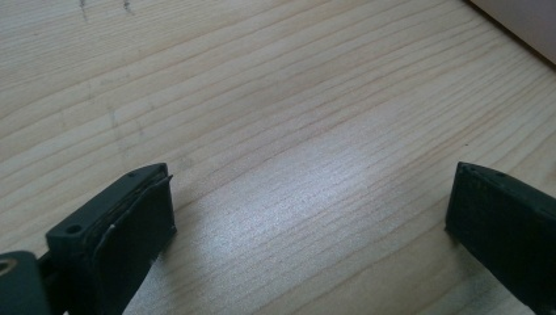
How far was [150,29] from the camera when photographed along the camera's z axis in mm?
143

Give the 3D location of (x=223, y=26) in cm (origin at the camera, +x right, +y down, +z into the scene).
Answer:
(-2.7, -6.6, 14.2)

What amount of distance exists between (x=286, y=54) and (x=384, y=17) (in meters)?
0.056

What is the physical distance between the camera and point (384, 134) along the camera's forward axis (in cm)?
11.8

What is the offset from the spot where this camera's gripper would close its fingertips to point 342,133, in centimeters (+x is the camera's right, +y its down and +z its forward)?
(1.7, -1.8, 0.5)

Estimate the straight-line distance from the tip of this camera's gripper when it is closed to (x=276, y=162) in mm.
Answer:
12

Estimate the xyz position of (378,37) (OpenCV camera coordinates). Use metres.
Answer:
(0.049, -0.059, 0.139)

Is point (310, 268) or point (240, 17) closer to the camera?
point (310, 268)

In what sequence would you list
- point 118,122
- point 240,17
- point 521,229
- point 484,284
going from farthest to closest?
point 240,17, point 118,122, point 484,284, point 521,229

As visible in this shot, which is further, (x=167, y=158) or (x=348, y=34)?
(x=348, y=34)

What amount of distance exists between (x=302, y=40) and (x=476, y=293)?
12.4 centimetres

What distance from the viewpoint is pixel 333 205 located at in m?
0.107

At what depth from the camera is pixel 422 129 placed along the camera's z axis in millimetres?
119

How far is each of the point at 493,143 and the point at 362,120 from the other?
5.4 cm

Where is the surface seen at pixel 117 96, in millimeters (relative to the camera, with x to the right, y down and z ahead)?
(-72, -27, 127)

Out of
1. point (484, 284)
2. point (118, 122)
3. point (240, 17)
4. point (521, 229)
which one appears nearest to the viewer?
point (521, 229)

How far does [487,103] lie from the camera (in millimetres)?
124

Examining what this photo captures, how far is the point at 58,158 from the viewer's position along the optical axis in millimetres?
115

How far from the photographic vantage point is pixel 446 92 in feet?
0.414

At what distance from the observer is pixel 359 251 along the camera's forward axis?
100 mm

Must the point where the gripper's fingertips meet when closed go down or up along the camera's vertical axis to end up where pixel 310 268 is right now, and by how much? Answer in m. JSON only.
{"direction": "down", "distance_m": 0.031}

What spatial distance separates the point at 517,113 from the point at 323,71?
0.085m

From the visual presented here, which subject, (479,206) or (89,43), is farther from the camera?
(89,43)

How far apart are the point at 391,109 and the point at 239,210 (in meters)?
0.077

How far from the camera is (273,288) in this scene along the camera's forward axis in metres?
0.096

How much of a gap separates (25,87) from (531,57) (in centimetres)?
23.6

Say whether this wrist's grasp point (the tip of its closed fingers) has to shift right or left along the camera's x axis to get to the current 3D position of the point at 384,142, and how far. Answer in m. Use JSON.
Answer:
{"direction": "right", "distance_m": 0.034}
